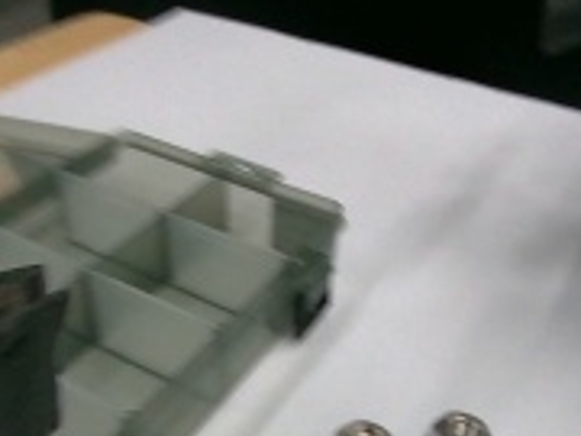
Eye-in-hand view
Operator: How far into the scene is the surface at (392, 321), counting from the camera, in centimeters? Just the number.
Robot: 31.6
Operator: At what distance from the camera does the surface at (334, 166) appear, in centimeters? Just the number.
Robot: 42.8
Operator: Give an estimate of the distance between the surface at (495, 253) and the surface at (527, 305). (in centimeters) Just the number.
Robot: 4.1
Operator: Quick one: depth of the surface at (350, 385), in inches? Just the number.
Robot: 11.2
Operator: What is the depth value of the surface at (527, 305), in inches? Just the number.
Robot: 13.0
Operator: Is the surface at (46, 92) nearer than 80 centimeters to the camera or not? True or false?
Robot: True
